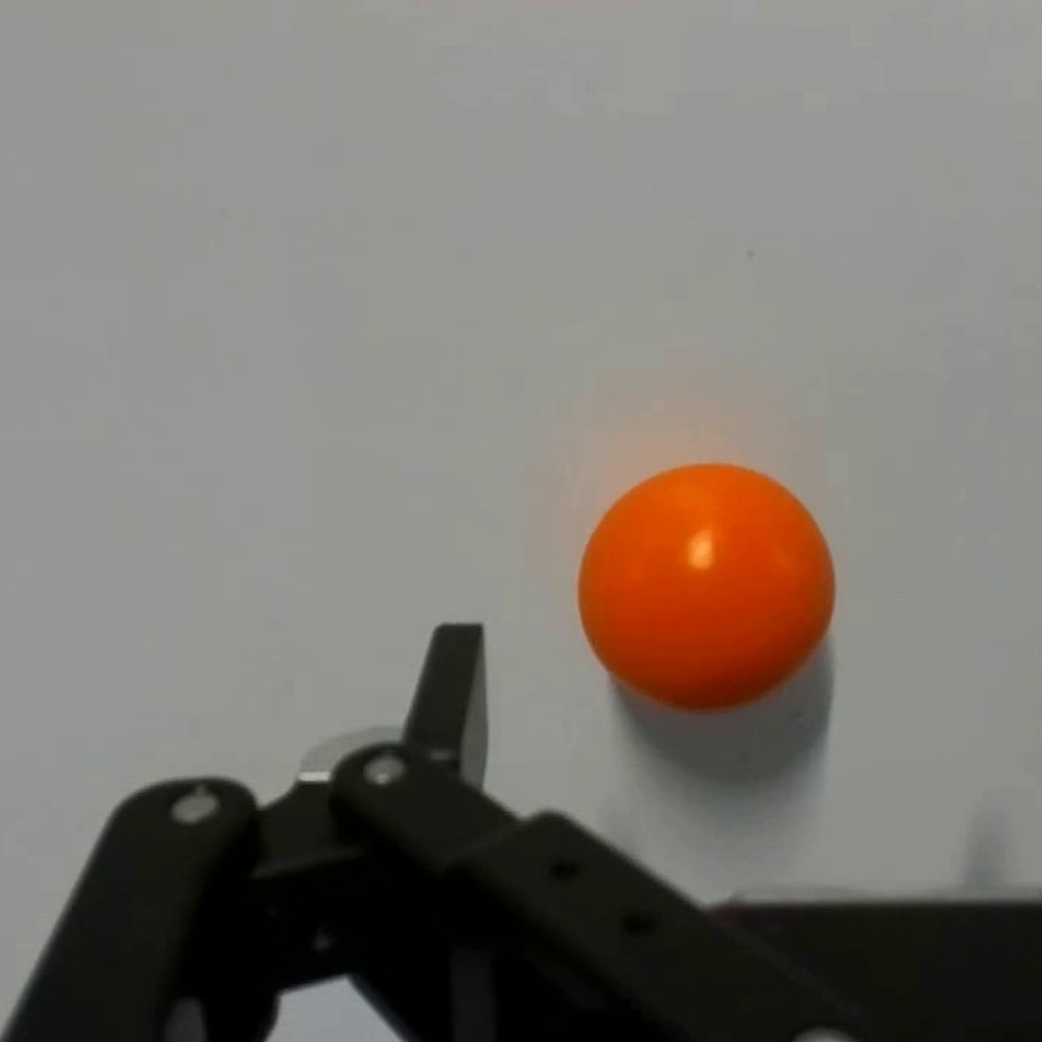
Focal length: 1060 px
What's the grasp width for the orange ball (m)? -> 0.049
